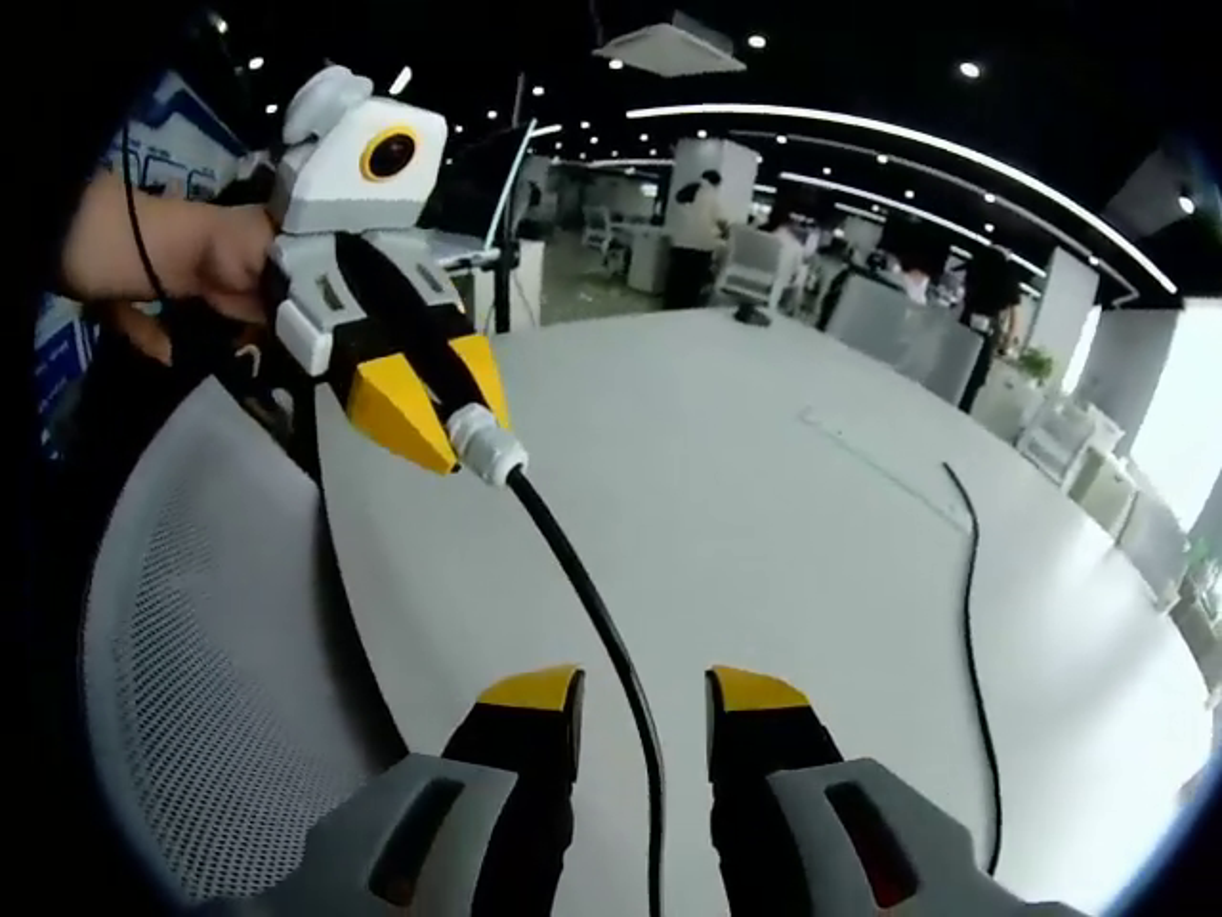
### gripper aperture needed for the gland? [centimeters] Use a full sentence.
The gland is approximately 1.7 cm in width.

